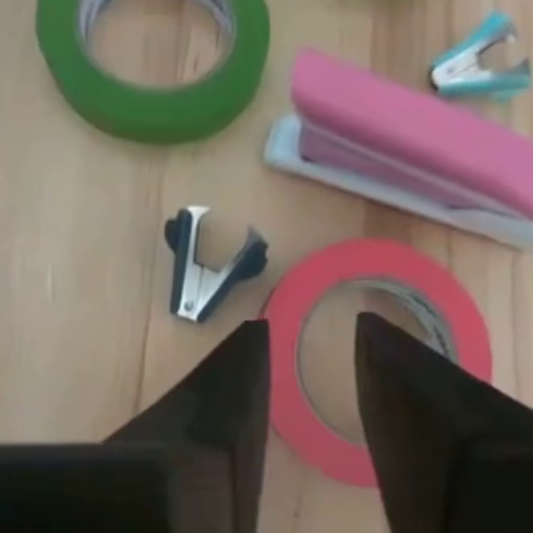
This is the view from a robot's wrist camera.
<question>In end-effector terms, how much left/right and up/down until the tool tip points at the pink stapler at <375, 139>?</question>
<answer>Translate 0.036 m to the right and 0.020 m up.</answer>
<question>What advance is still needed to bring the fingertips level with the pink stapler at <375, 139>?</question>
<answer>Approx. 0.129 m.</answer>
